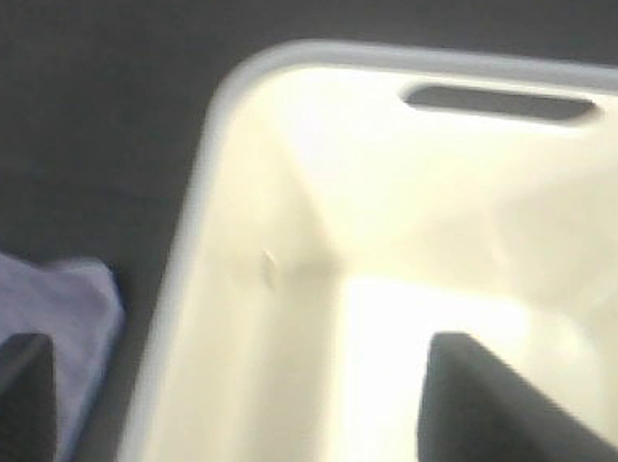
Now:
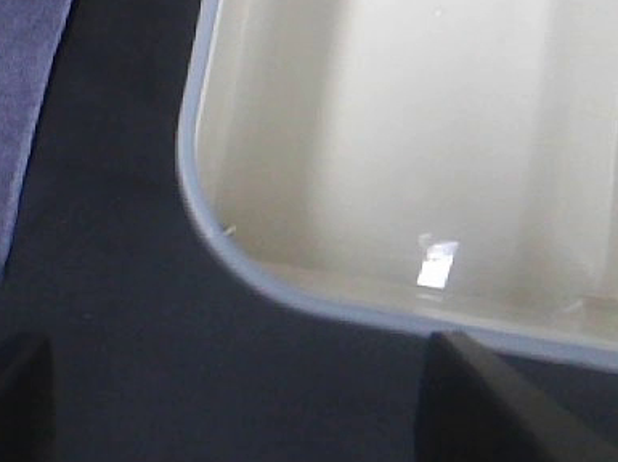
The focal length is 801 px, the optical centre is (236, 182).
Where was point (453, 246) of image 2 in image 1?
out of view
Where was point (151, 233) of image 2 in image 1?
out of view
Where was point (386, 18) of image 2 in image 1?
out of view
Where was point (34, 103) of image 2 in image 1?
out of view
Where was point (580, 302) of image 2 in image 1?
out of view
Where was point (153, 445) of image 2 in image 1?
out of view
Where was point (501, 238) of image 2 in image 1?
out of view
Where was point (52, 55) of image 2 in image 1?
out of view
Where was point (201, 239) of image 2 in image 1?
out of view
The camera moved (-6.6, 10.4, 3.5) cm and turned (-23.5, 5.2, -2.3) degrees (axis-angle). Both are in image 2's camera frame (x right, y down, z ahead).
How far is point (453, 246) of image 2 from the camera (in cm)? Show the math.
Same point in image 1: out of view, so can't triangulate
Depth: about 44.1 cm
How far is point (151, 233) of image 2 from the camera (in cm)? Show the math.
Same point in image 1: out of view, so can't triangulate
Depth: about 42.6 cm
